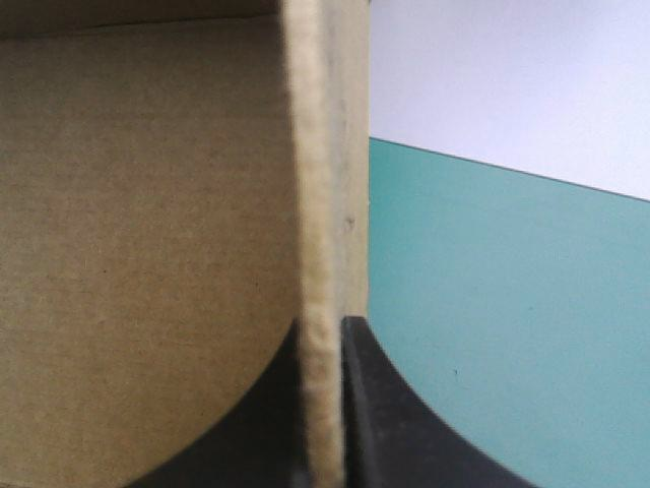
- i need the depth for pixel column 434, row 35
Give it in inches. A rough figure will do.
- Approximately 24 inches.
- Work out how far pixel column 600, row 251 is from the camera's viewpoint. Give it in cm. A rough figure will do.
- Pixel column 600, row 251 sits about 46 centimeters away.
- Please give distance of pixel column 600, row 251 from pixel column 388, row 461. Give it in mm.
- Looks like 459 millimeters.
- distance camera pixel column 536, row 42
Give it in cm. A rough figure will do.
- 58 centimeters from the camera.
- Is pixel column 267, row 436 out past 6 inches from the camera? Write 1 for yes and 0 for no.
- 0
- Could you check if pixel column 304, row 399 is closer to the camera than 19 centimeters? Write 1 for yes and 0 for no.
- 1
